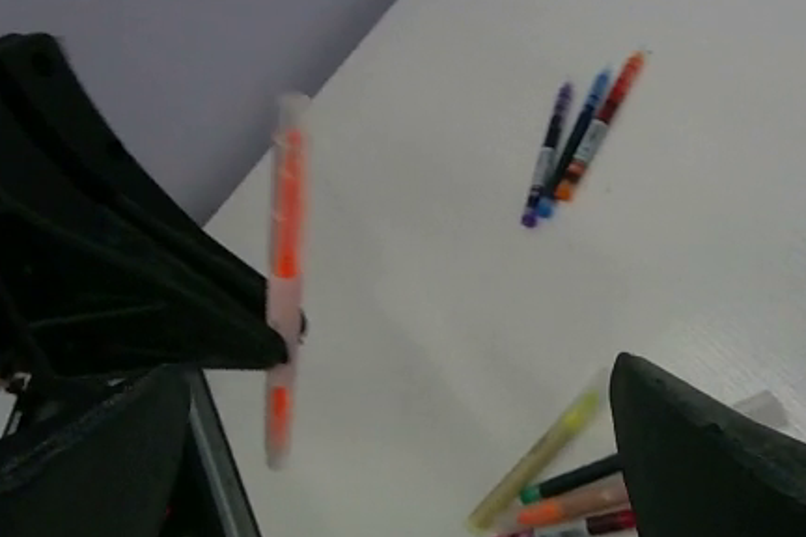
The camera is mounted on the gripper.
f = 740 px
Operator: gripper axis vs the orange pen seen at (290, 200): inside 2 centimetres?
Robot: No.
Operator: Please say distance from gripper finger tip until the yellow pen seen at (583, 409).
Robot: Around 27.6 centimetres, I'd say.
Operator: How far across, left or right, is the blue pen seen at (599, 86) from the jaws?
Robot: About 12.9 centimetres right.
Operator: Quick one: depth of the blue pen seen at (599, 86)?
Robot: 50.7 centimetres.
